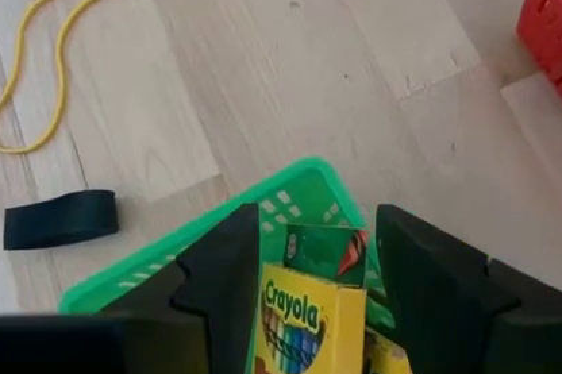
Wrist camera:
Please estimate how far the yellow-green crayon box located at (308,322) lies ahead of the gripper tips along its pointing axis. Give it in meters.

Approx. 0.022 meters.

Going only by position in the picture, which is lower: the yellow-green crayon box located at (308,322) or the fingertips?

The yellow-green crayon box located at (308,322).

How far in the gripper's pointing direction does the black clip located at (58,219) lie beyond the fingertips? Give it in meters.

Approx. 0.084 meters.

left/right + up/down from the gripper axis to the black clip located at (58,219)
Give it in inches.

Left 4.5 inches, down 1.9 inches.

